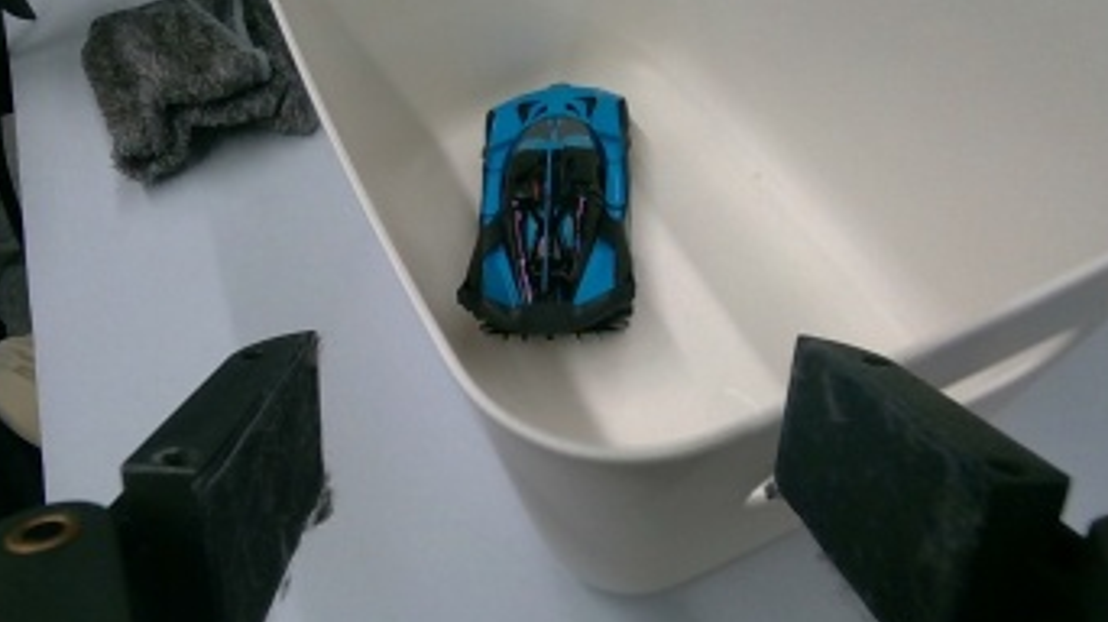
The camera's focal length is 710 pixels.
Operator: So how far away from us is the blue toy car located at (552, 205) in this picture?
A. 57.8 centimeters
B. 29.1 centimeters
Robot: B.
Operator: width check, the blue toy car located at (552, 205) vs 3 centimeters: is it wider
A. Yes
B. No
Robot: A.
